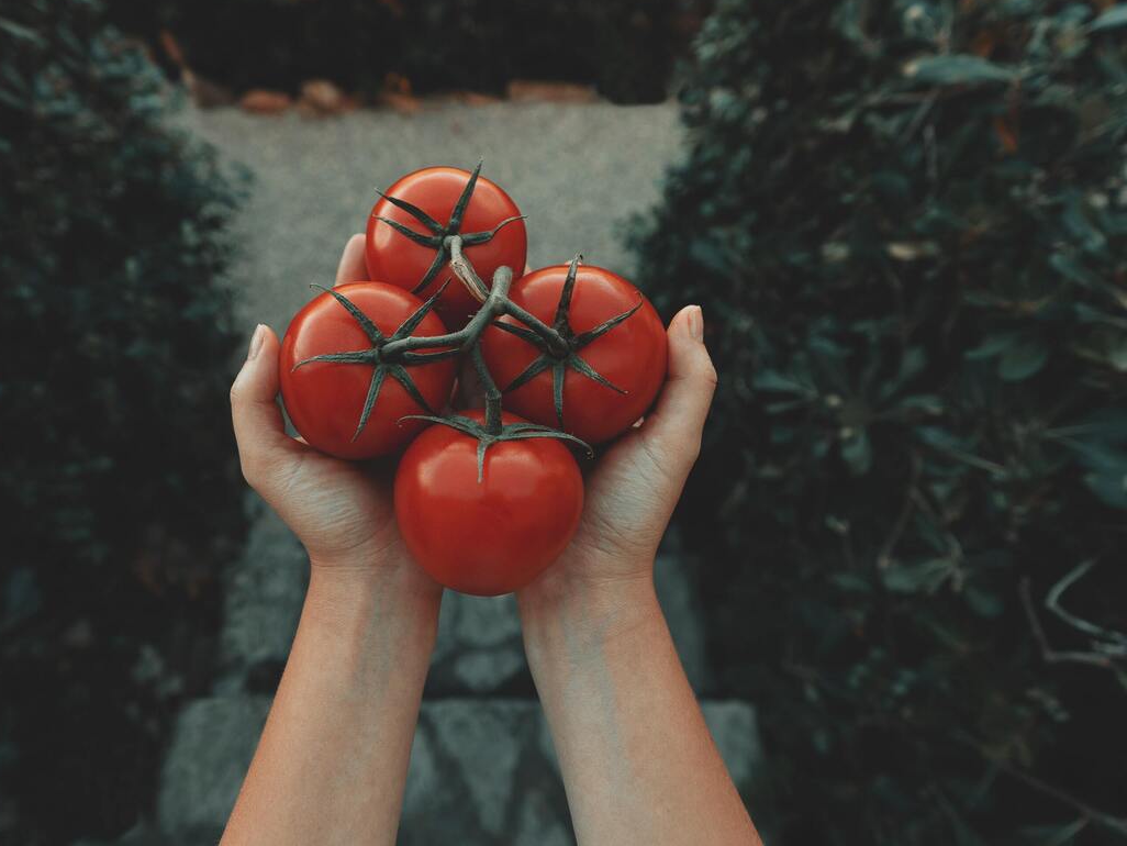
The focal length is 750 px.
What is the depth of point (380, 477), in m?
0.338
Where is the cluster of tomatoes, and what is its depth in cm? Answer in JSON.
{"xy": [514, 353], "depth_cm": 29.3}
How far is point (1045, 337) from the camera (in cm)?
31.9
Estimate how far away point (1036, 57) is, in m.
0.335
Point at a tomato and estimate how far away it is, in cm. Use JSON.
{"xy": [600, 355], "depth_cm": 29.1}
